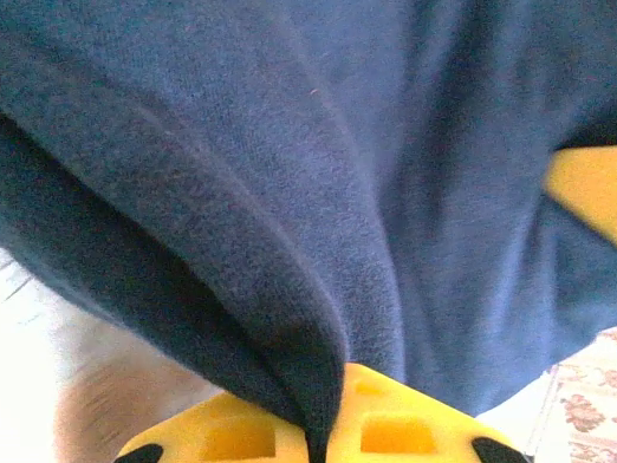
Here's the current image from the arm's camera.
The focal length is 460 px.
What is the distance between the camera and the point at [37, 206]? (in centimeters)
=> About 8.5 centimeters
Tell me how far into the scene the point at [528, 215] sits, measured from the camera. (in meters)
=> About 0.185 meters
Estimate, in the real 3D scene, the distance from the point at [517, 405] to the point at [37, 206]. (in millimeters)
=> About 589 millimeters
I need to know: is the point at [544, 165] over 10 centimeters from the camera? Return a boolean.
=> True
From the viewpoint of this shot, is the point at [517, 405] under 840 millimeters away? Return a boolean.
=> True
